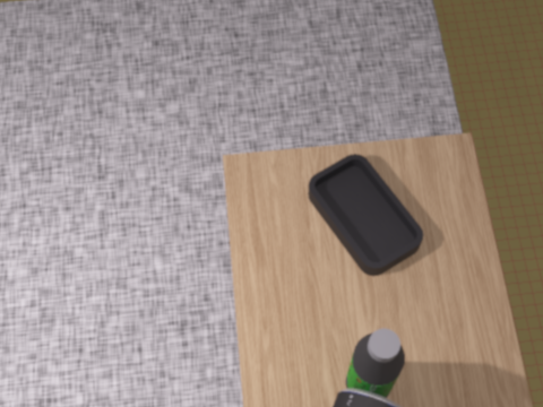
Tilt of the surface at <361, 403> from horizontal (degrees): 22 deg
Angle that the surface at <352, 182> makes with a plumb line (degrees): 90 deg
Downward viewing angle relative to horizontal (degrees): 63 deg
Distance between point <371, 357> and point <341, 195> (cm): 27.6 centimetres
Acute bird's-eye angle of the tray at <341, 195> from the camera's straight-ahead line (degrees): 31 deg
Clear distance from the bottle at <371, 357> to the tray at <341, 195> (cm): 10.5 centimetres
